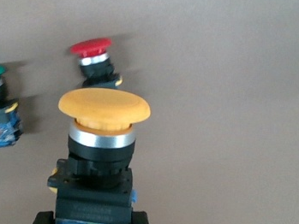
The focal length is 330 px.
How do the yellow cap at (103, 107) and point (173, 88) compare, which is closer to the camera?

The yellow cap at (103, 107).

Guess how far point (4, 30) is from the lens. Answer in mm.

308 mm.

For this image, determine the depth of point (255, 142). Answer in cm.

36 cm.

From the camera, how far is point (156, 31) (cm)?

32 cm.

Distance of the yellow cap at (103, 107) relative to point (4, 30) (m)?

0.23 m.

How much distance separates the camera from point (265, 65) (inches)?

13 in.

